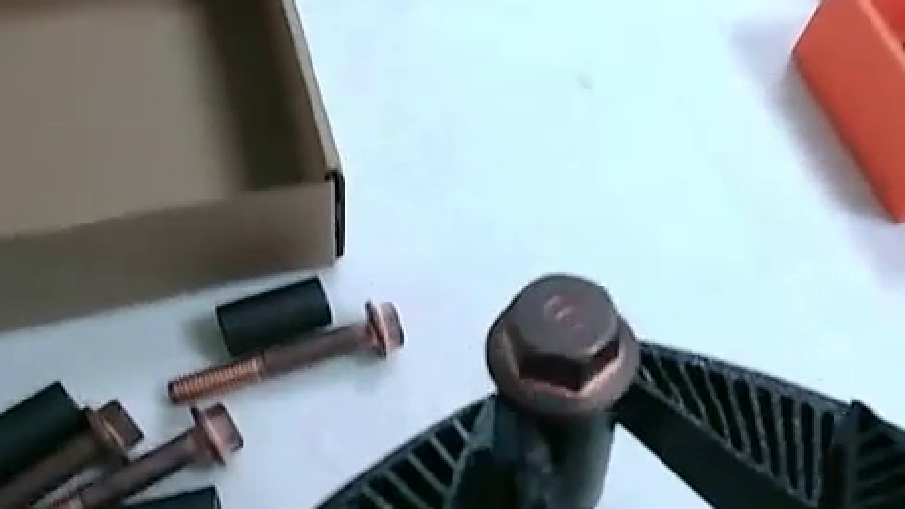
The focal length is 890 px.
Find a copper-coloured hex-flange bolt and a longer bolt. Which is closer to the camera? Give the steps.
Copper-coloured hex-flange bolt: pixel (379, 336), depth ≈ 29.5 cm
Longer bolt: pixel (113, 433), depth ≈ 26.1 cm
Compare the depths: 26.1 < 29.5
Answer: longer bolt
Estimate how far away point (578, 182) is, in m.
0.360
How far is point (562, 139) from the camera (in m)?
0.370
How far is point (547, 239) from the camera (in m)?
0.344
